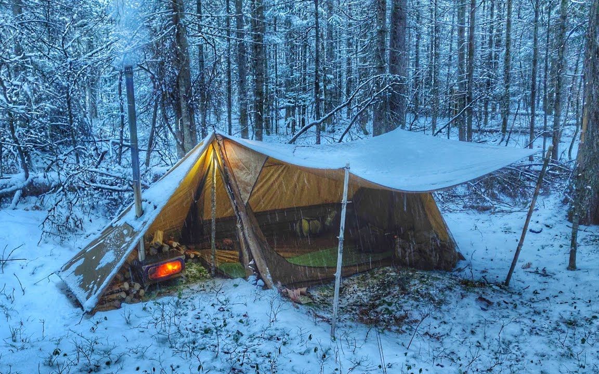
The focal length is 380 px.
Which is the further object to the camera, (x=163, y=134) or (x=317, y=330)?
(x=163, y=134)

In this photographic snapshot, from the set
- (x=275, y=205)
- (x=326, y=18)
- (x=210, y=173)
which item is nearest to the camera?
(x=210, y=173)

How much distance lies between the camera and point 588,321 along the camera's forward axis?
4.33 metres

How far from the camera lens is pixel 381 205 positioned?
24.2 feet

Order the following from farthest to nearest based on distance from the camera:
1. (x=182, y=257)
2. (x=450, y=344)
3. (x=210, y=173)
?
1. (x=210, y=173)
2. (x=182, y=257)
3. (x=450, y=344)

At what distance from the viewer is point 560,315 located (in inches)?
179

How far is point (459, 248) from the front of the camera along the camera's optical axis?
6.85 meters

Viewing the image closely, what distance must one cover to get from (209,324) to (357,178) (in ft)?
7.84

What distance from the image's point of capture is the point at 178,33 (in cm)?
811

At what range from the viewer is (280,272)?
5.21 m

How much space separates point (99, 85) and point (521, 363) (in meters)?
12.2

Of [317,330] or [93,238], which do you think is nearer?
[317,330]

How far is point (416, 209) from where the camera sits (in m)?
6.54

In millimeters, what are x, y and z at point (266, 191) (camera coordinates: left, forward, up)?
(634, 7293, -85)

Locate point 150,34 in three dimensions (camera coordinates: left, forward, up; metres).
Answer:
(3.21, 8.19, 3.30)

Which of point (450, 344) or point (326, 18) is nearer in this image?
point (450, 344)

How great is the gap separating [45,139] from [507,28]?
1579 centimetres

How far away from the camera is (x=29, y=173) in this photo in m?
7.90

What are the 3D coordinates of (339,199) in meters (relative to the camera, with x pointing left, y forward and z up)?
(-0.86, 8.18, -0.26)

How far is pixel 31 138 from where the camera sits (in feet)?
23.2

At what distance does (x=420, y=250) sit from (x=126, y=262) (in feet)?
14.4

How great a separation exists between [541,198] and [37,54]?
1177 centimetres

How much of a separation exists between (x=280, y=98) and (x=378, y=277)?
18.0 meters
